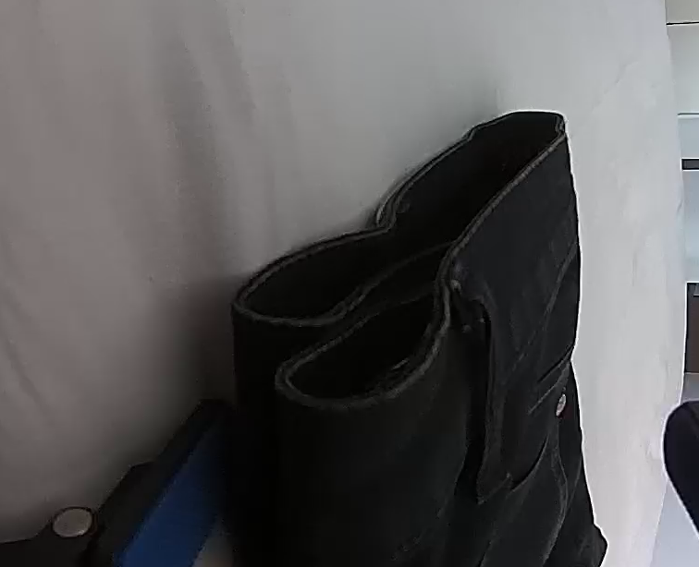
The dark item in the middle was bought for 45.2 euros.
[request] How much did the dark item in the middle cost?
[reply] 45.2 euros
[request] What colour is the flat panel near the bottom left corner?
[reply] The flat panel is blue.
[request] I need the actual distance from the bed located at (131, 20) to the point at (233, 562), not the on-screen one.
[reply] Somewhere around 121 mm.
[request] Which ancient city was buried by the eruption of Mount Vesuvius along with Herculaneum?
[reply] Pompeii was buried along with Herculaneum in AD 79.
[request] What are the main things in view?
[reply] A denim garment, a pale sheet and part of a gripper
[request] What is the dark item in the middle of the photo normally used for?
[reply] Wearing as clothing
